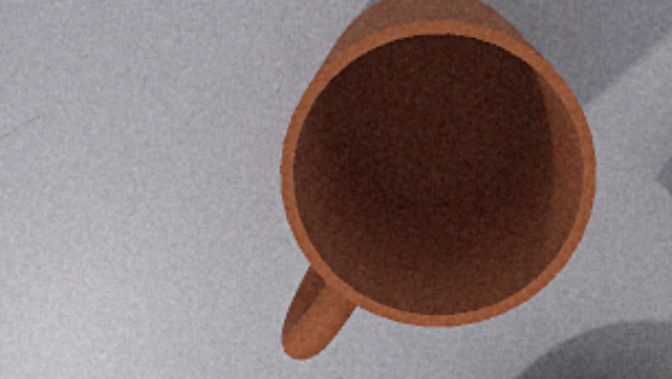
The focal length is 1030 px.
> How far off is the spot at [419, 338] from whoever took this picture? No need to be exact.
~36 cm
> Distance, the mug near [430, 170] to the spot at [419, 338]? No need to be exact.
~6 cm
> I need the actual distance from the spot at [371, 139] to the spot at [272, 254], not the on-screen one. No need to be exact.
~5 cm
